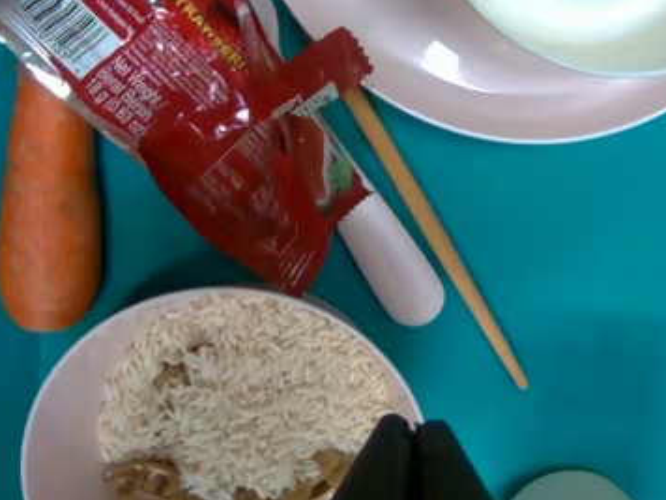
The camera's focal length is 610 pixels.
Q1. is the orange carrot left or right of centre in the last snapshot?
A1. left

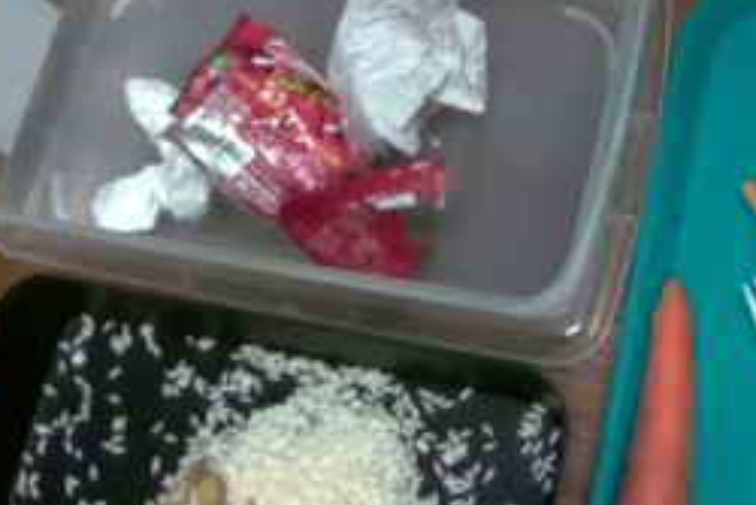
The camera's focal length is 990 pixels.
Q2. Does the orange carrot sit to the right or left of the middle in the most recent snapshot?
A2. right

